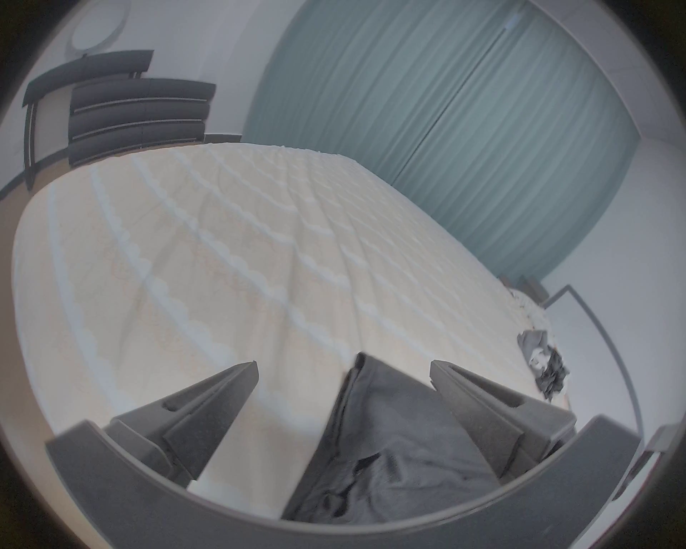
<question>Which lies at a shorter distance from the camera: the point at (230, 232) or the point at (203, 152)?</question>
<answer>The point at (230, 232)</answer>
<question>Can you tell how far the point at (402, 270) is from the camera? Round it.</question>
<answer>37 cm</answer>
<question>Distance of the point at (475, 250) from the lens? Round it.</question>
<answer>143 cm</answer>
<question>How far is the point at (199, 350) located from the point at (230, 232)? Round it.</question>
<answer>14 cm</answer>
